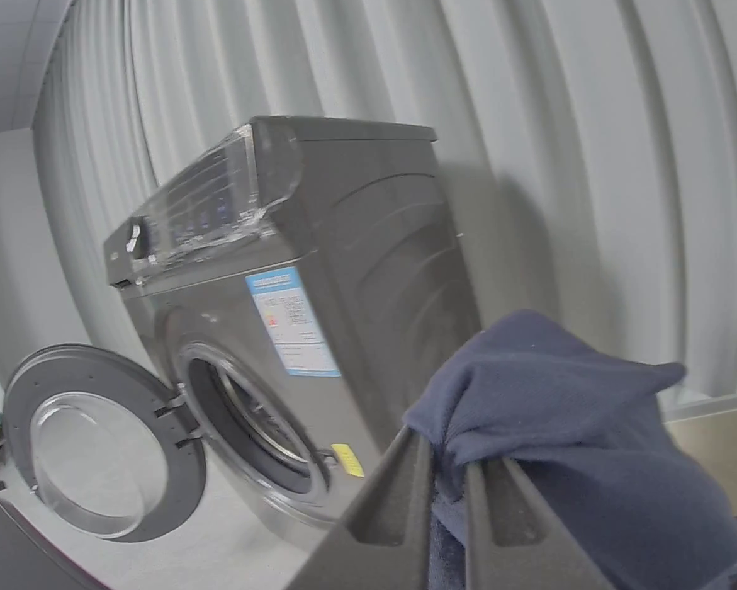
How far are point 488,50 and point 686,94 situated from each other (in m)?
0.435

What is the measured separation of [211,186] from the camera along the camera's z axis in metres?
0.292

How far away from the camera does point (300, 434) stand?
41.9cm

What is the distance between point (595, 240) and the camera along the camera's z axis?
2.081 feet

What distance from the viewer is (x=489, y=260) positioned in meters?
0.736

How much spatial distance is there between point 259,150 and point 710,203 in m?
0.807

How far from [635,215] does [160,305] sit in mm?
894

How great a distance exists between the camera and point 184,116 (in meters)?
1.054

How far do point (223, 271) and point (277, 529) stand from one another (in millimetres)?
728

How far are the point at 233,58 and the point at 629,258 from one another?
1258mm

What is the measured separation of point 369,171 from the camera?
0.367 metres

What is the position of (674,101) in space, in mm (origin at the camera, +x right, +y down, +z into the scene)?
(611, -385, 403)

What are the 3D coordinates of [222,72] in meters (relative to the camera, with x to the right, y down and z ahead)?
(-0.498, -0.674, 0.877)

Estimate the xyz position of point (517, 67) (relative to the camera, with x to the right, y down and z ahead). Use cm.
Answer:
(27.8, -44.8, 50.1)

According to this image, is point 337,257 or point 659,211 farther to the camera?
point 659,211

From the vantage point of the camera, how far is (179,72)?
99.4cm

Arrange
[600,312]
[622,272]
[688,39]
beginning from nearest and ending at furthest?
[688,39], [622,272], [600,312]

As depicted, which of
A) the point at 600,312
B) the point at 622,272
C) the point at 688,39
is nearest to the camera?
the point at 688,39

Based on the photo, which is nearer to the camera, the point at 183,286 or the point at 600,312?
the point at 183,286

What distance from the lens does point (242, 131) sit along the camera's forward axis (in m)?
0.252

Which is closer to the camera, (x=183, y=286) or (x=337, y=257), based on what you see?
(x=337, y=257)

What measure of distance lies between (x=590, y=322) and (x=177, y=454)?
95.4cm

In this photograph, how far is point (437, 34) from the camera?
0.588 meters
